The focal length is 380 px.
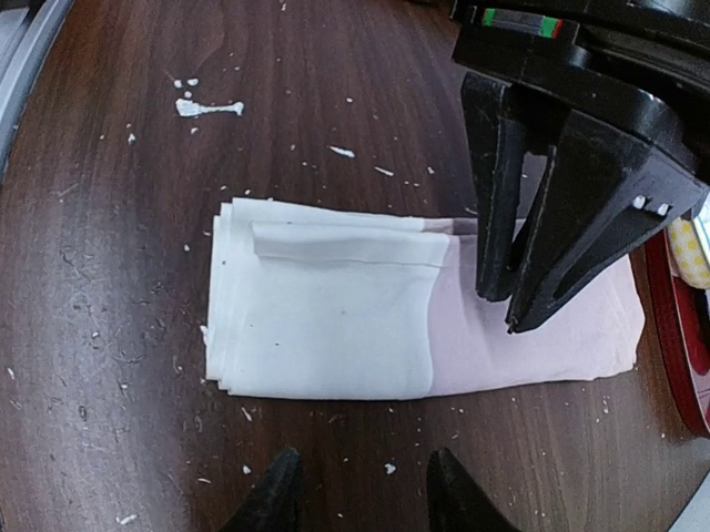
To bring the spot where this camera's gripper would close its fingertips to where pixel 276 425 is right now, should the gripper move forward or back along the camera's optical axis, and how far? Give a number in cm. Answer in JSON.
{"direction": "forward", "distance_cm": 3.2}

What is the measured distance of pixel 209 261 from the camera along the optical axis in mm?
133

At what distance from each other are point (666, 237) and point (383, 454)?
0.313m

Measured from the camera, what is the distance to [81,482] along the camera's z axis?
8.9 cm

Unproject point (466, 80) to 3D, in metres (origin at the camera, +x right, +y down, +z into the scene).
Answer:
(0.030, -0.051, 0.095)

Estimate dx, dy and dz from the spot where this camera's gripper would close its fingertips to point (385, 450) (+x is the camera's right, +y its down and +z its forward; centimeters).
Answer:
(0.8, 1.8, 4.3)

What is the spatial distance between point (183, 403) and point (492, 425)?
0.430 ft

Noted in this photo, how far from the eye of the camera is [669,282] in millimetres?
245

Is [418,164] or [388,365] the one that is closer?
[388,365]

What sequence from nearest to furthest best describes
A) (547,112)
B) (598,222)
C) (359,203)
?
(598,222) < (547,112) < (359,203)

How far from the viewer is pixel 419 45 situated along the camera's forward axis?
0.768 feet

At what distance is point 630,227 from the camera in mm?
87

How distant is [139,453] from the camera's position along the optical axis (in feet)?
0.332

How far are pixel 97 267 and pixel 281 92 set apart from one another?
118 mm

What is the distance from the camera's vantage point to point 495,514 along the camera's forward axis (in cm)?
5.8

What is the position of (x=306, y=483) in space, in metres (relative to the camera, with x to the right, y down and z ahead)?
(-0.019, 0.079, 0.119)

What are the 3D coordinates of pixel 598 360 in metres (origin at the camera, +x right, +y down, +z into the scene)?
(0.151, 0.061, 0.201)

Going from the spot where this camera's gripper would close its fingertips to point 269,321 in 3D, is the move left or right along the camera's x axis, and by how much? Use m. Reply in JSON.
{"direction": "left", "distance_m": 0.035}

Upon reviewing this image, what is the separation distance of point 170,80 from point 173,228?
0.079 meters

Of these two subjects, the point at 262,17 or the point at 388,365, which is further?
the point at 262,17

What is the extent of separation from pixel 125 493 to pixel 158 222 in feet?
0.329

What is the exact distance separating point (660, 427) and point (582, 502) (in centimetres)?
12.5

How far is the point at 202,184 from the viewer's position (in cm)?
14.2

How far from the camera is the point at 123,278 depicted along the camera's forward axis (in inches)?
4.65

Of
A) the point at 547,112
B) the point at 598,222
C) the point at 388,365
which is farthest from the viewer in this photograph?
the point at 388,365

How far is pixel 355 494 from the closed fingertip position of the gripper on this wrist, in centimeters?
4.5

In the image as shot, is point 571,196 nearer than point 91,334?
Yes
